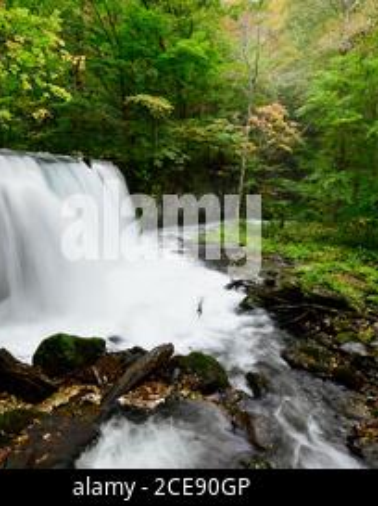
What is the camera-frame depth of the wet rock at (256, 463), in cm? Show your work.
Edges: (239, 464), (272, 464)
True size across the line of sight ≈ 29.0 cm
Apparent size = 272 − 239 = 33 px
Focal length ≈ 400 px
Distance = focal length × true size ÷ apparent size = 400 × 29.0 ÷ 33 = 351.5 cm
